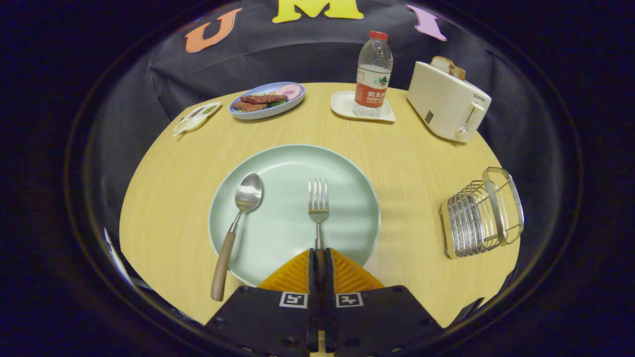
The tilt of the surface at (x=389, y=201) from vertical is 90 degrees.
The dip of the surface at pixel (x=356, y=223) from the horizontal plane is 14 degrees.
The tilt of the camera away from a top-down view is 32 degrees.
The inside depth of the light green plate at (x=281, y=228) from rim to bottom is 2.2 cm.
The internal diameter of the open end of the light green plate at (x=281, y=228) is 19.4 cm.
